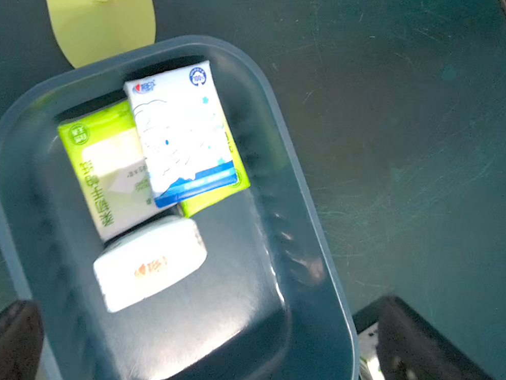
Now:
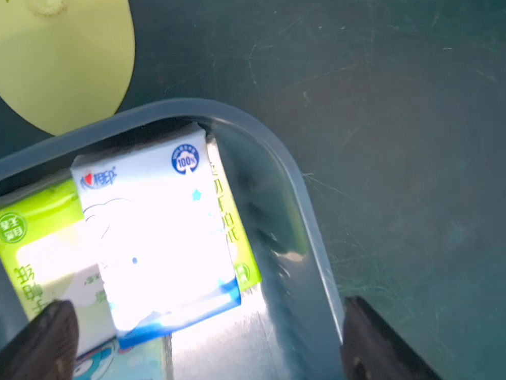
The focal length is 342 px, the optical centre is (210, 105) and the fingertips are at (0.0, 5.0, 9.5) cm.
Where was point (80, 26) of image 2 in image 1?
[121, 9]
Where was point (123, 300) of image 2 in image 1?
[158, 171]
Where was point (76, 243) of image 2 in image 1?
[122, 148]
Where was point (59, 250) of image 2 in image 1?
[111, 152]
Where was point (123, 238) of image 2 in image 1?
[159, 127]
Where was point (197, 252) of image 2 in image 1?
[207, 139]
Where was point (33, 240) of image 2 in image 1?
[94, 143]
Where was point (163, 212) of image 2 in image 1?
[184, 110]
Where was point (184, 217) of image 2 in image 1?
[198, 114]
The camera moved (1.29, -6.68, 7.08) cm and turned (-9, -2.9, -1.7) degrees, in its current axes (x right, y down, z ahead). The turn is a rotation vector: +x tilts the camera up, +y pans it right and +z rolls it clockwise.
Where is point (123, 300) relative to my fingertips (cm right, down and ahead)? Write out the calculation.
In image 1: (158, 171)
Lens distortion: small
With the camera's turn undone = (158, 171) rotated by (9, 2.9, 1.7) degrees = (175, 115)
Disparity in y = 115 - 300 = -185 px
Pixels from centre = 115 - 105 = 10 px
Depth = (focal length * move down - pixels from centre * move ahead) / disparity = (342 * (-6.68) - 10 * 7.08) / (-185) = (-2284.56 - 70.8) / (-185) = -2355.36 / (-185) = 12.7 cm
Right of the camera: about -3.2 cm
Down from the camera: about 6.7 cm
From the fingertips = (right, down, depth) - fingertips = (-3.2, 6.7, 12.7) - (0.0, 5.0, 9.5) = (-3.2, 1.7, 3.2) cm
Between the fingers? no
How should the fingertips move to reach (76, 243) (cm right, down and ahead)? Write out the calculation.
In image 1: (122, 148)
Lens distortion: small
With the camera's turn undone = (122, 148) rotated by (9, 2.9, 1.7) degrees = (140, 92)
Disparity in y = 92 - 243 = -151 px
Pixels from centre = 92 - 105 = -13 px
Depth = (focal length * move down - pixels from centre * move ahead) / disparity = (342 * (-6.68) - (-13) * 7.08) / (-151) = (-2284.56 - (-92.04)) / (-151) = -2192.52 / (-151) = 14.5 cm
Right of the camera: about -5.7 cm
Down from the camera: about 5.4 cm
From the fingertips = (right, down, depth) - fingertips = (-5.7, 5.4, 14.5) - (0.0, 5.0, 9.5) = (-5.7, 0.4, 5.0) cm
Between the fingers? no
